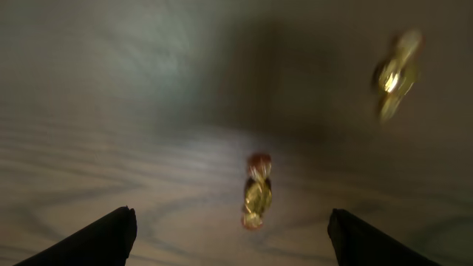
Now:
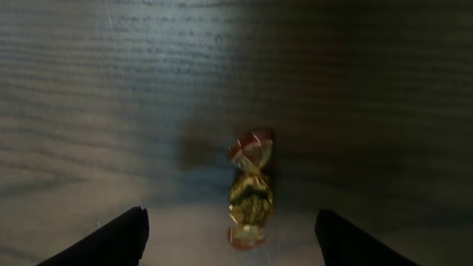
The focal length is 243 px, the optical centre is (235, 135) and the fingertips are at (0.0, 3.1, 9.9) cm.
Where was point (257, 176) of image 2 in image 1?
[262, 183]
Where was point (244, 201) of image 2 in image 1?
[255, 198]
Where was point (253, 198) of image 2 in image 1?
[260, 196]
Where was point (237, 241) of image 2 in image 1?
[247, 224]
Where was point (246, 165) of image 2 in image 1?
[257, 177]
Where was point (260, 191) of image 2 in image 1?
[264, 192]
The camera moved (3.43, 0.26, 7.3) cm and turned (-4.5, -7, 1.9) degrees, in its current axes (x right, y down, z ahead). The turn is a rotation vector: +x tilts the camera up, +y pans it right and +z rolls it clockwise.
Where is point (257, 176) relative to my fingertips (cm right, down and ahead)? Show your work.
Match in image 1: (262, 183)
Lens distortion: small
With the camera's turn undone = (262, 183) rotated by (4.5, 7, -1.9) degrees = (293, 163)
Disparity in x = 293 - 257 = 36 px
Pixels from centre = 293 - 235 = 58 px
Depth = (focal length * move right - pixels from centre * move ahead) / disparity = (243 * 3.43 - 58 * 7.3) / 36 = (833.49 - 423.4) / 36 = 410.09 / 36 = 11.4 cm
Right of the camera = (x - centre x) * depth / focal length = (257 - 235) * 11.4 / 243 = 1.0 cm
Down from the camera = (y - centre y) * depth / focal length = (176 - 135) * 11.4 / 243 = 1.9 cm
Offset = (right, down, depth) - fingertips = (1.0, 1.9, 11.4) - (0.0, 3.1, 9.9) = (1.0, -1.2, 1.5) cm
If I closed now, would that point be between the fingertips? no
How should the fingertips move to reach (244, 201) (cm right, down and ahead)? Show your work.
Match in image 1: (255, 198)
Lens distortion: small
With the camera's turn undone = (255, 198) rotated by (4.5, 7, -1.9) degrees = (287, 178)
Disparity in x = 287 - 244 = 43 px
Pixels from centre = 287 - 235 = 52 px
Depth = (focal length * move right - pixels from centre * move ahead) / disparity = (243 * 3.43 - 52 * 7.3) / 43 = (833.49 - 379.6) / 43 = 453.89 / 43 = 10.6 cm
Right of the camera = (x - centre x) * depth / focal length = (244 - 235) * 10.6 / 243 = 0.4 cm
Down from the camera = (y - centre y) * depth / focal length = (201 - 135) * 10.6 / 243 = 2.9 cm
Offset = (right, down, depth) - fingertips = (0.4, 2.9, 10.6) - (0.0, 3.1, 9.9) = (0.4, -0.2, 0.7) cm
If I closed now, would that point be between the fingertips? maybe
